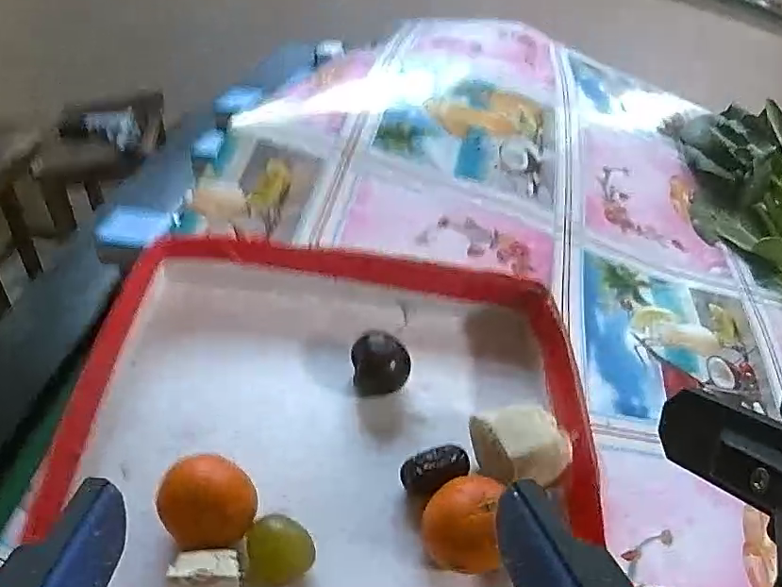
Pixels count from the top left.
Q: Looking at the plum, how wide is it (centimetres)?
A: 2.5 centimetres
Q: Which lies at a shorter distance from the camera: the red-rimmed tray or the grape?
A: the grape
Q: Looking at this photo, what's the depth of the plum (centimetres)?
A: 23.2 centimetres
